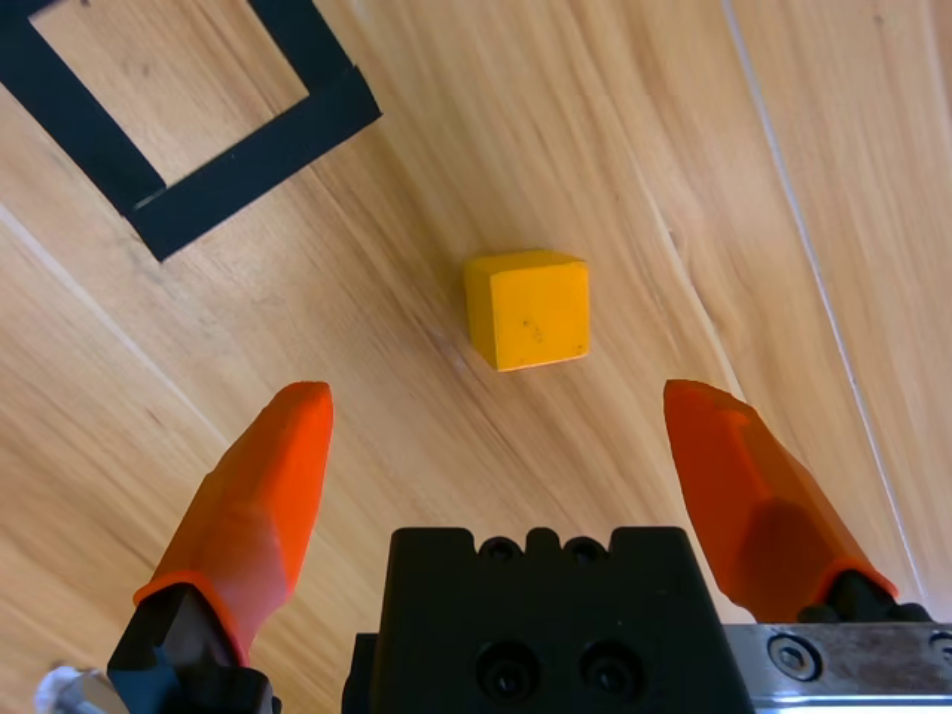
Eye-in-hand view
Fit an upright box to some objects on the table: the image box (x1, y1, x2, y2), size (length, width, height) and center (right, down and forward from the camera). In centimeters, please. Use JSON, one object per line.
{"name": "yellow cube", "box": [464, 250, 589, 372], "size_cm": [4.2, 4.2, 3.9], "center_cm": [1.8, -2.2, 24.5]}

